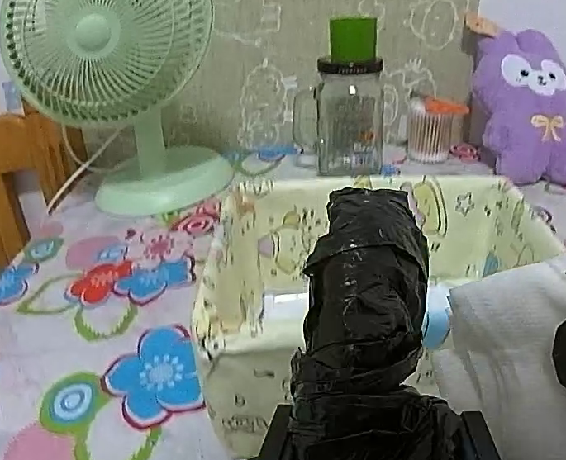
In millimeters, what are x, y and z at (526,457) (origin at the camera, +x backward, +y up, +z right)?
(-108, -57, 60)

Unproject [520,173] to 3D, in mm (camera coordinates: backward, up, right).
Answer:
(-551, 72, 275)

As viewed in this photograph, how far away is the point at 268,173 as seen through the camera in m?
0.63

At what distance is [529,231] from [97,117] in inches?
16.14

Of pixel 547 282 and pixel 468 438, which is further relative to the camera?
pixel 547 282

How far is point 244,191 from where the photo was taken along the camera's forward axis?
0.34 metres

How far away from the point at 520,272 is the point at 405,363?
4.4 centimetres

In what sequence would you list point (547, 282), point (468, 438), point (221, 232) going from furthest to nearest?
point (221, 232) → point (547, 282) → point (468, 438)

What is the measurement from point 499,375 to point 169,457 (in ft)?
0.70

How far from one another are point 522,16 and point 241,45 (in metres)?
0.38

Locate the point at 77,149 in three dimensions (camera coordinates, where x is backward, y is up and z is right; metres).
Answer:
(-0.689, 0.121, -0.300)

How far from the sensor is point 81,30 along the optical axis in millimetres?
414

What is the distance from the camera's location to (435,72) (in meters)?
0.65

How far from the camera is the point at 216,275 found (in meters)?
0.26

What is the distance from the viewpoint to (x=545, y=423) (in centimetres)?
10.7

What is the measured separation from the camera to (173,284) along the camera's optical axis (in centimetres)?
42.6

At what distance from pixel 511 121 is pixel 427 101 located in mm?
105

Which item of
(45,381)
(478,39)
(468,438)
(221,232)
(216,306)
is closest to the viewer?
(468,438)

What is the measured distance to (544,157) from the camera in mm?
540

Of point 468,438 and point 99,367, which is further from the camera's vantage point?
point 99,367

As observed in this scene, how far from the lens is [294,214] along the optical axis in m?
0.35

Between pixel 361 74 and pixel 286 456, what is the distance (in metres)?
0.48

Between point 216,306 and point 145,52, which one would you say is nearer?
point 216,306
